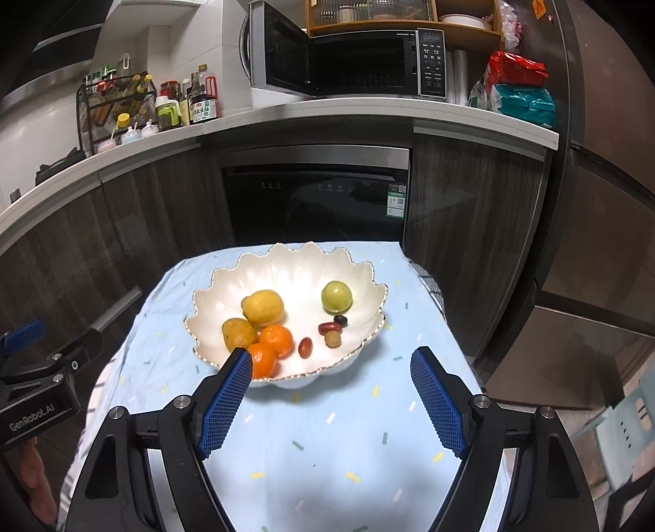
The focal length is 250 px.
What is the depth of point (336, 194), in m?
0.627
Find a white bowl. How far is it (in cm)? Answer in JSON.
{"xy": [299, 274], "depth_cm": 44.5}
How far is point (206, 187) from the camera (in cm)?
73.1
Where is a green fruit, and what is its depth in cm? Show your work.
Pixel: (335, 296)
Edge pixels: (333, 280), (339, 313)
Apparent span = √((339 − 333)² + (313 − 280)²) = 34 px
Physical span ≈ 5.0 cm
Distance = focal length × physical span / apparent span = 250 × 5.0 / 34 = 36.8 cm
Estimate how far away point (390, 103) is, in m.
0.415
